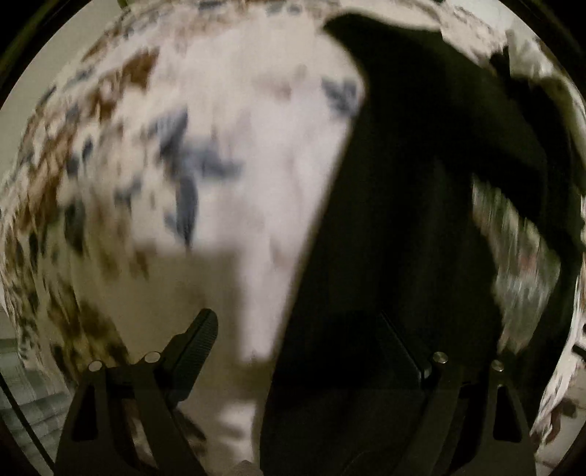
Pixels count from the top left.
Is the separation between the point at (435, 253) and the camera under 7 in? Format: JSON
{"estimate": true}
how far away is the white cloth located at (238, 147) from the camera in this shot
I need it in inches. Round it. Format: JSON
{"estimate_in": 5}
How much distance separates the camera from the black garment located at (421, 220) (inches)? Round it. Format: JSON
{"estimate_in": 5}
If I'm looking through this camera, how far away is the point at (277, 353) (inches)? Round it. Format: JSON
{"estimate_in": 5}
